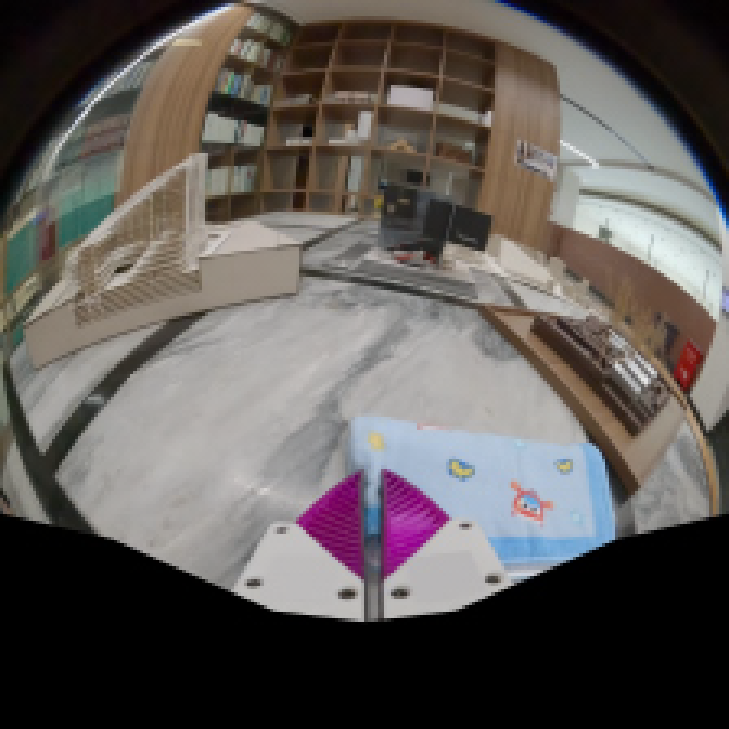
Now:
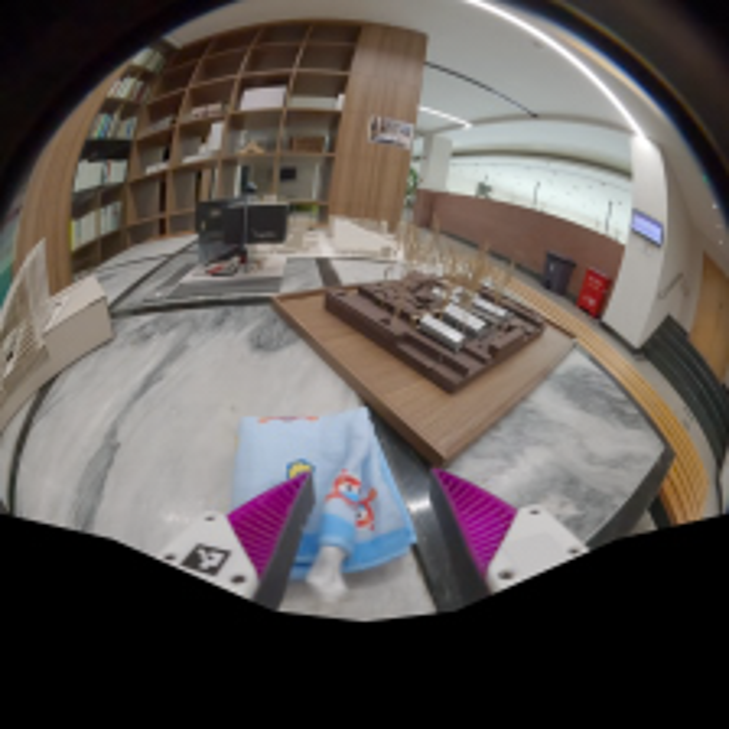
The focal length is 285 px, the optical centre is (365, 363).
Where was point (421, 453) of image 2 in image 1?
[622, 481]
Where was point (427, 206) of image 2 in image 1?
[555, 240]
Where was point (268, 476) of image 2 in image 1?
[556, 486]
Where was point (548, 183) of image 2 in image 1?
[660, 240]
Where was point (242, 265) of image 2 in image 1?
[428, 261]
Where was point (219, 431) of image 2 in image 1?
[482, 433]
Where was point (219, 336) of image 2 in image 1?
[441, 329]
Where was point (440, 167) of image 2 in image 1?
[569, 202]
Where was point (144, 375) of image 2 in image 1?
[363, 348]
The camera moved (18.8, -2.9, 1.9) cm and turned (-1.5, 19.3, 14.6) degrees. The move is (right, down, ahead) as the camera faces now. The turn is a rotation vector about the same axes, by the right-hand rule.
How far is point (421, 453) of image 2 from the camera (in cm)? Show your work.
Match in image 1: (622, 481)
Lens distortion: too large to triangulate
Depth by eye ≈ 27.2 cm
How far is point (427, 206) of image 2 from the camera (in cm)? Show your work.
Match in image 1: (555, 240)
Lens distortion: too large to triangulate
Depth by eye ≈ 601.8 cm
